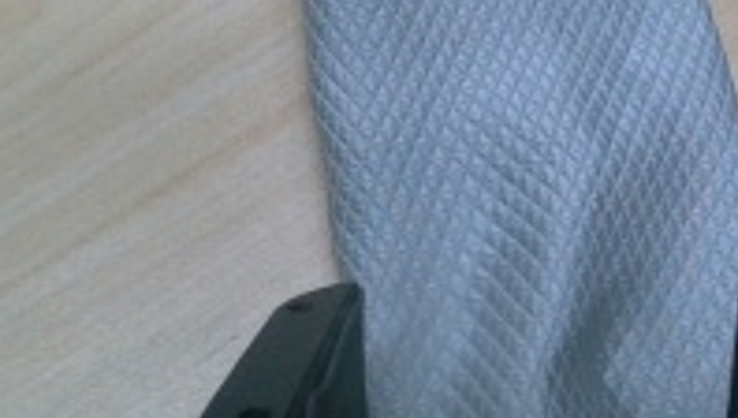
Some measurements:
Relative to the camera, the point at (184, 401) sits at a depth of 5.0 in.
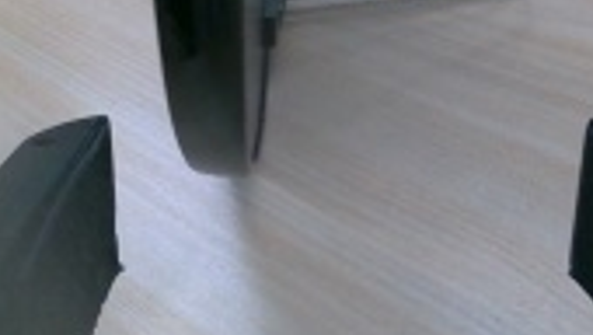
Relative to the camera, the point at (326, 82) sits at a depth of 8.2 in.
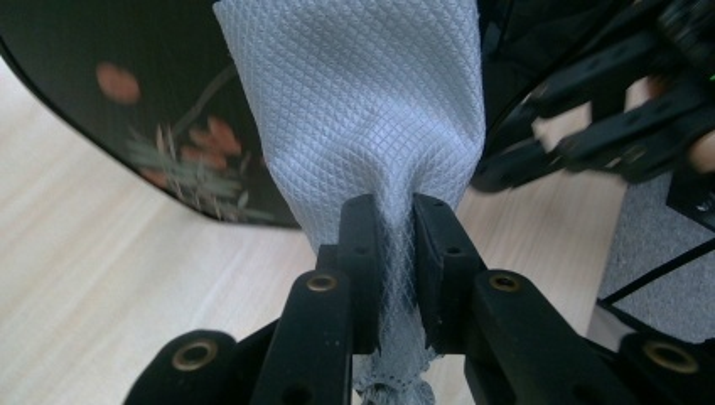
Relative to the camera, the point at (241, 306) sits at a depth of 8.9 in.
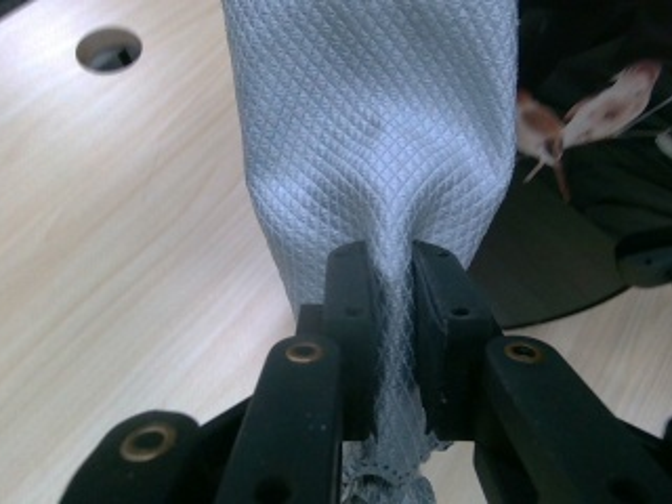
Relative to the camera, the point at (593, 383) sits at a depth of 11.1 in.
